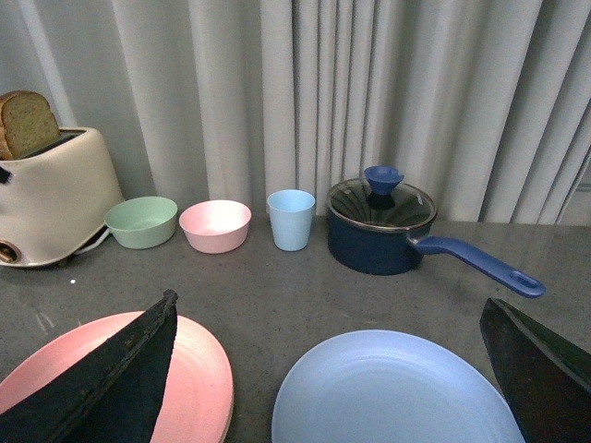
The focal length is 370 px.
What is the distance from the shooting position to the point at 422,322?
18.55 inches

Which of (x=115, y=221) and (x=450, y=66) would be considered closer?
(x=450, y=66)

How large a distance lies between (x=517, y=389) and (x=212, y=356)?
346 millimetres

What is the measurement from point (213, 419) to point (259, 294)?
0.648ft

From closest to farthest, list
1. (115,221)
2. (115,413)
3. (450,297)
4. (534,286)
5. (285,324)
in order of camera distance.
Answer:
(115,413) → (534,286) → (285,324) → (450,297) → (115,221)

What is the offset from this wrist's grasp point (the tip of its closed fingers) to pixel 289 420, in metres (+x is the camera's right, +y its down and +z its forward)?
(-0.014, 0.158, 0.238)

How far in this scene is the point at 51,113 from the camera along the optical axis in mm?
612

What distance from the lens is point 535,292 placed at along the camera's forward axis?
0.384 meters

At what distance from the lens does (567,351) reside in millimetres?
76

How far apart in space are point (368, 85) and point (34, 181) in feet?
1.672

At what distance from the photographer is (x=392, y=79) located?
585 millimetres

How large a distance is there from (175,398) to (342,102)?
1.556ft

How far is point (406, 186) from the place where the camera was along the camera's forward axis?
616 millimetres

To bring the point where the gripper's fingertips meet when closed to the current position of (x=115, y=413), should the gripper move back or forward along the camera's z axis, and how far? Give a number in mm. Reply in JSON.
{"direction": "back", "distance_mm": 28}

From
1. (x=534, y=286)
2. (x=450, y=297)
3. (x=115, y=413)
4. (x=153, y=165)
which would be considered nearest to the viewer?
(x=115, y=413)

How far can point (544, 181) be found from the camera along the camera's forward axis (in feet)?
2.060

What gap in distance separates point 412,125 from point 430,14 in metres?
0.166

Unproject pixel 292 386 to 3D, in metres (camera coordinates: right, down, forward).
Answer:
(-0.004, 0.159, 0.363)

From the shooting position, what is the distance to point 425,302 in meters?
0.503

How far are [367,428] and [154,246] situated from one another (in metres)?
0.432

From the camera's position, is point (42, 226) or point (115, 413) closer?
point (115, 413)

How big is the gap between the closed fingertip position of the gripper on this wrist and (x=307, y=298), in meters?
0.414

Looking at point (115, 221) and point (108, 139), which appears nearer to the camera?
point (115, 221)

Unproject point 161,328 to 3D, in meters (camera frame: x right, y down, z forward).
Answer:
(-0.032, 0.025, 0.088)

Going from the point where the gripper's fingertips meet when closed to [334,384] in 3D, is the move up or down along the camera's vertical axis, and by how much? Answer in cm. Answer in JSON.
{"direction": "down", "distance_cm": 14.2}

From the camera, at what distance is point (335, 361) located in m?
0.397

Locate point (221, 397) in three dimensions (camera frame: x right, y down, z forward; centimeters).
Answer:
(-7.2, 16.6, 35.3)
